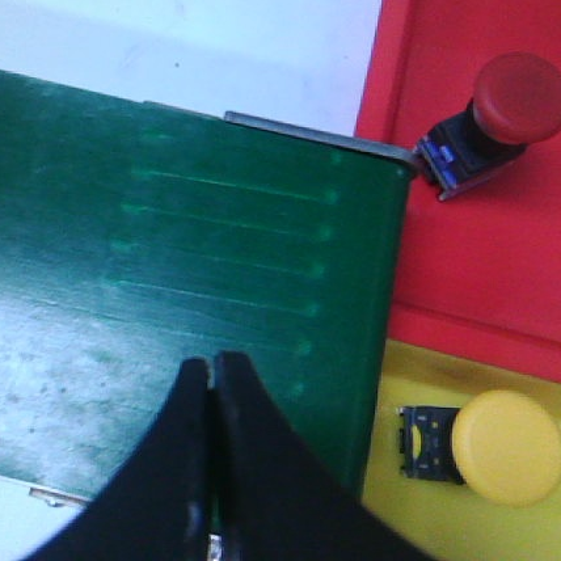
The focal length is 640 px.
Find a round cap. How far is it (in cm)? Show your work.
Location: (507, 443)
Opposite edges: (508, 391), (508, 505)
Apparent size = 505 - 391 = 114 px
Physical size: about 3.7 cm
Distance from the camera = focal length * physical size / apparent size = 640 * 3.7 / 114 = 20.8 cm
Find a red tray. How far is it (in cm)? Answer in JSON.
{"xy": [517, 269], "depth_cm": 31.5}
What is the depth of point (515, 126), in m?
0.259
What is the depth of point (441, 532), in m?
0.284
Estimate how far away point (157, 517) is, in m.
0.068
